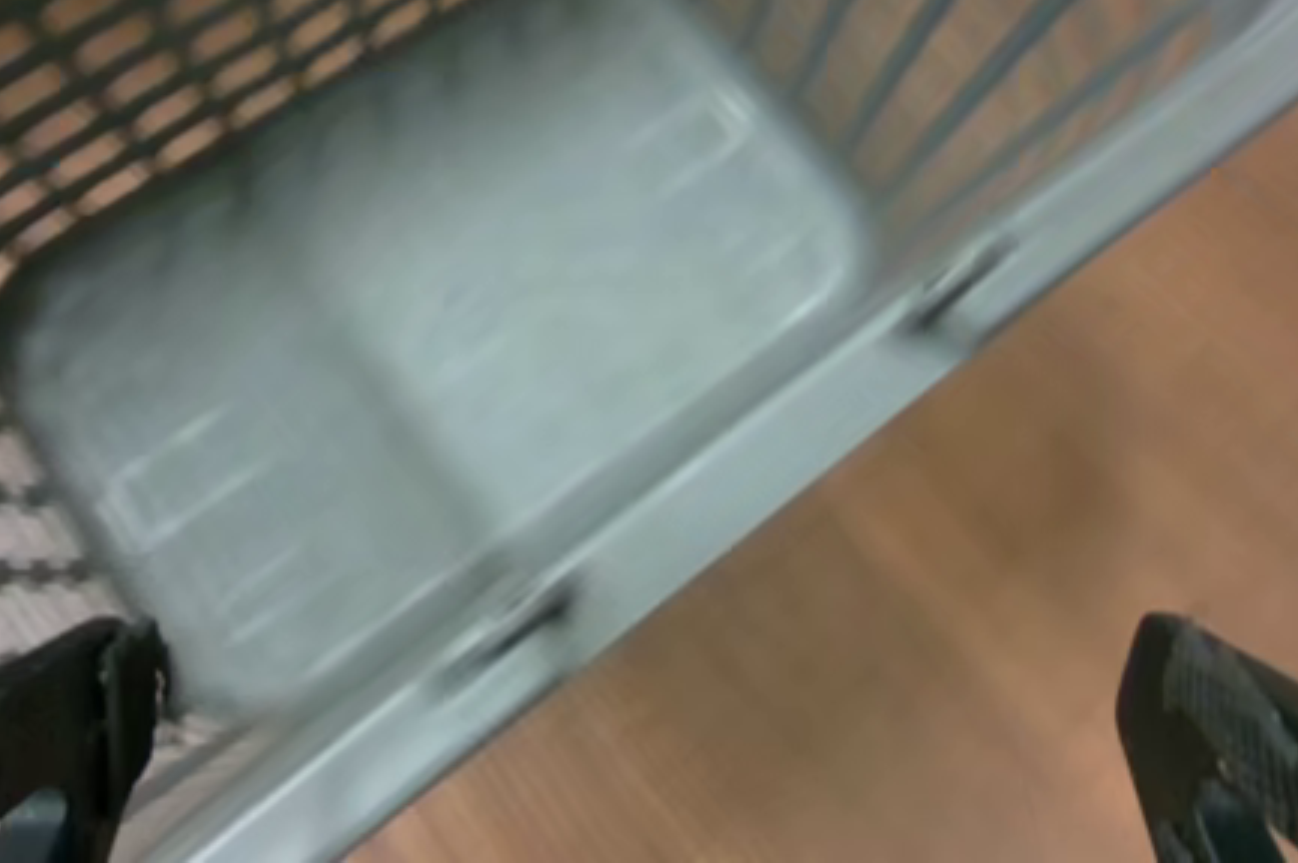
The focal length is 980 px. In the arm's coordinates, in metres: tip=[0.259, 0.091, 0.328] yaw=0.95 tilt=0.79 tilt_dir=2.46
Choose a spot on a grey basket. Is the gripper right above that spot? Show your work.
Grey basket: pixel (666, 85)
Where the gripper would land: (600, 663)
Gap right in the picture ≈ 0.035 m
Gap up in the picture ≈ 0.264 m
Picture right, in the arm's axes = (cos(yaw), sin(yaw)) = (cos(0.95), sin(0.95)) = (0.582, 0.813)
Picture up, in the arm's axes = (-sin(yaw), cos(yaw)) = (-0.813, 0.582)
Move = gap right * picture right + gap up * picture up = 0.035 * (0.582, 0.813) + 0.264 * (-0.813, 0.582) = (-0.194, 0.182) m
Goal = tip + move = (0.259, 0.091) + (-0.194, 0.182) = (0.065, 0.273) m
Length of the move = sqrt((-0.194)^2 + 0.182^2) = 0.266 m
Lined up (within 0.02 m)? 0.266 >= 0.02, so no
